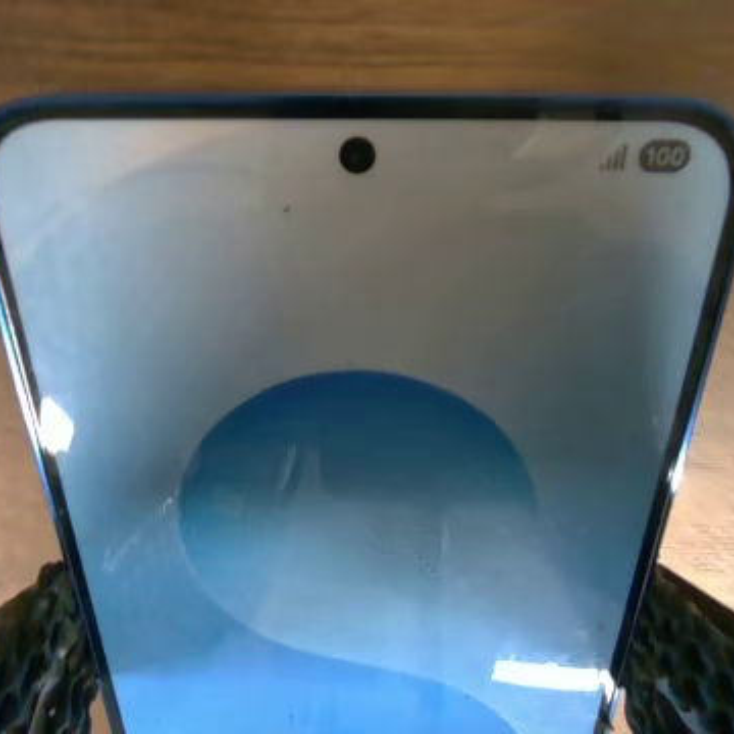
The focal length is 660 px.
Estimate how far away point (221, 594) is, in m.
0.076
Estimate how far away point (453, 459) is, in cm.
6.9
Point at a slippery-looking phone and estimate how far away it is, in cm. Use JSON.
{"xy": [361, 302], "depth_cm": 6.1}
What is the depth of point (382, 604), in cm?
7.7
